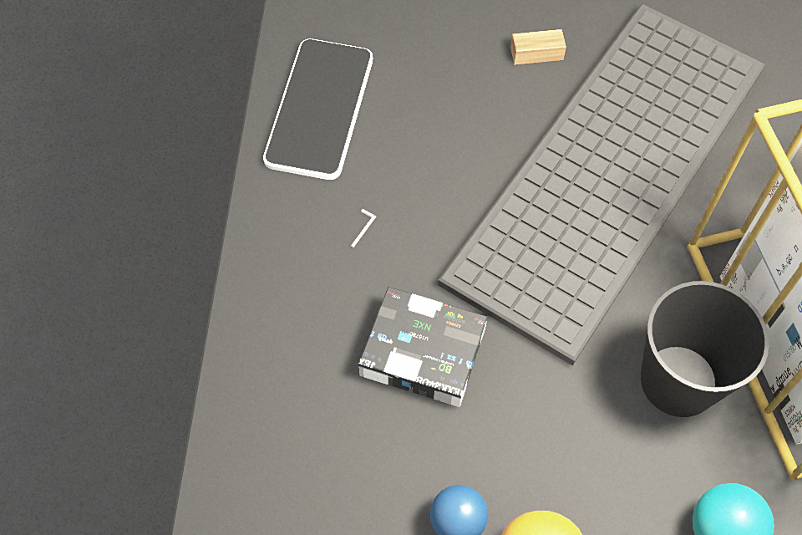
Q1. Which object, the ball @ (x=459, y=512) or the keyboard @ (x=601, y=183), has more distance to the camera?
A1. The keyboard

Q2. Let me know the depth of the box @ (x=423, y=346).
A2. Approx. 85.1 cm

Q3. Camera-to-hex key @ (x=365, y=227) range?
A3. Approx. 92.8 cm

